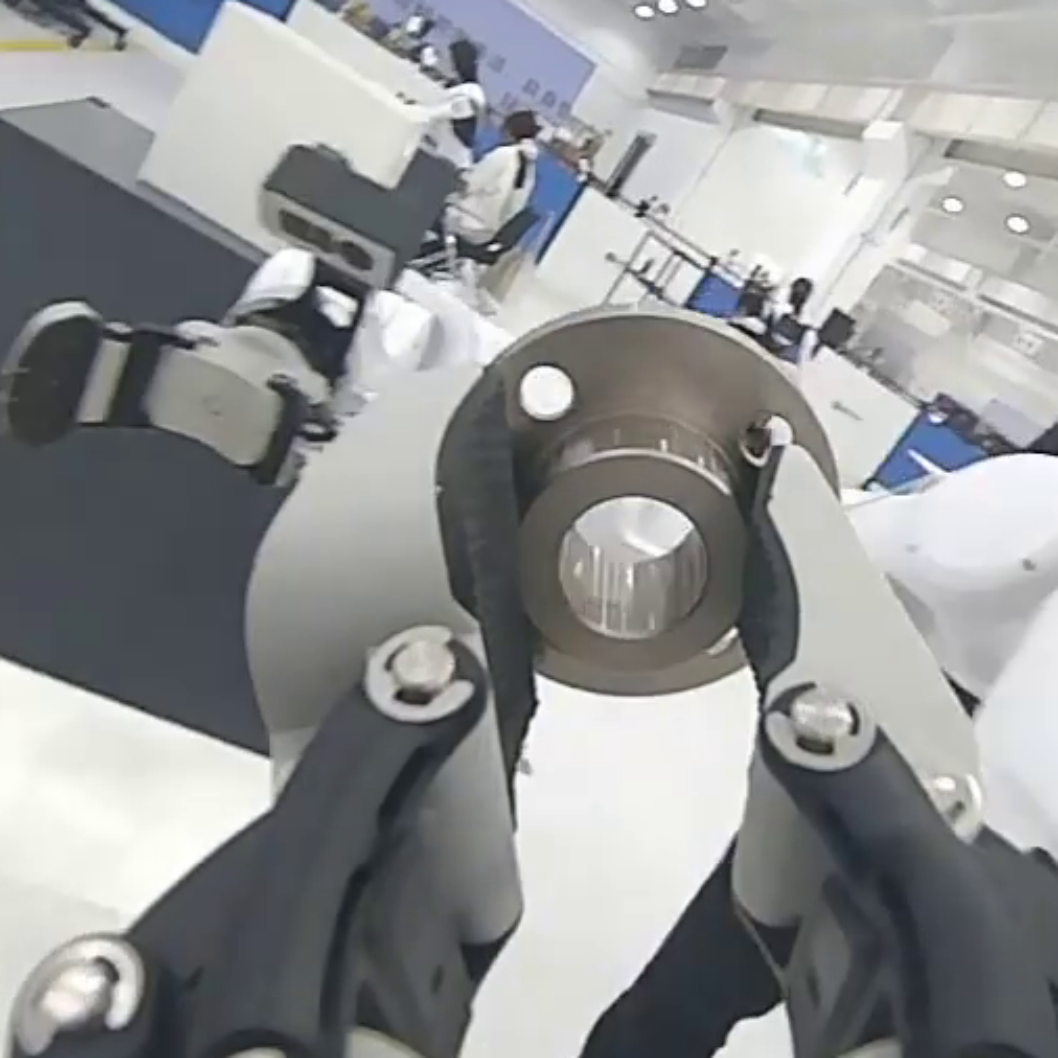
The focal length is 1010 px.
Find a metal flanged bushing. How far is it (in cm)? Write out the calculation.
Position in the image: (630, 412)
Edges: (648, 307), (697, 684)
Size in pixels = √((697 − 648)² + (684 − 307)²) = 380 px
True size ≈ 5.1 cm
Depth = focal length × true size / size in pixels = 1010 × 5.1 / 380 = 13.6 cm
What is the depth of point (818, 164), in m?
7.232
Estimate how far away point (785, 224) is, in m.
7.309
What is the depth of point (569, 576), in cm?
13.4
